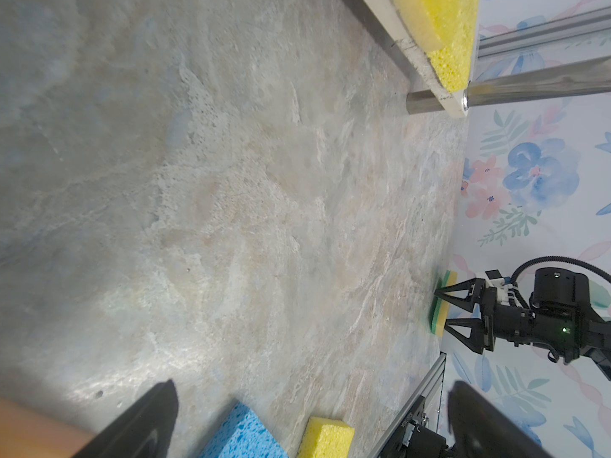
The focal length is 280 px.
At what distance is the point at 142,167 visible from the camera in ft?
0.428

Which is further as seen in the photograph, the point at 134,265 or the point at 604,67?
the point at 604,67

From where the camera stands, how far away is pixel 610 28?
55.9cm

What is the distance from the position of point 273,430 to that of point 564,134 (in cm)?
78.4

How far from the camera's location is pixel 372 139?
11.64 inches

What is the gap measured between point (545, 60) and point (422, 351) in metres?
0.663

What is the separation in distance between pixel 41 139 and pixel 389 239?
1.088ft

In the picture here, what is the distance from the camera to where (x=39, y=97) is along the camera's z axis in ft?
0.337

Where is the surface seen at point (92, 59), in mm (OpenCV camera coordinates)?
(-83, -62, 113)

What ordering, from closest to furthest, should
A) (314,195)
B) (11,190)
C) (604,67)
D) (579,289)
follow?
1. (11,190)
2. (314,195)
3. (604,67)
4. (579,289)

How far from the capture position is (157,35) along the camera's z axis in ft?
0.426

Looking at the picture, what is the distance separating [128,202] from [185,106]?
5.2cm

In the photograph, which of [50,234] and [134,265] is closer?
[50,234]

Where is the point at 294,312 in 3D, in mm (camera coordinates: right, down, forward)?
(-8, 63, 226)

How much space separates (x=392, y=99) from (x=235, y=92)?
0.726 ft

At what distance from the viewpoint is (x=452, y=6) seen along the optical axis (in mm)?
175

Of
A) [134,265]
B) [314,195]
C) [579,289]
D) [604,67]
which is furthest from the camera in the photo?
[579,289]

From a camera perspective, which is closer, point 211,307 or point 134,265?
point 134,265

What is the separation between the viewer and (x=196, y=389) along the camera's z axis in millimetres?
163

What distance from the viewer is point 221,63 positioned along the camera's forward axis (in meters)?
0.155

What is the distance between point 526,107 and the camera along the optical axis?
65.2 cm

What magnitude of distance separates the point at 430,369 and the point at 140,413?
695mm

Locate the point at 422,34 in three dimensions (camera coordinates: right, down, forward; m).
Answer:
(0.076, -0.117, 0.183)
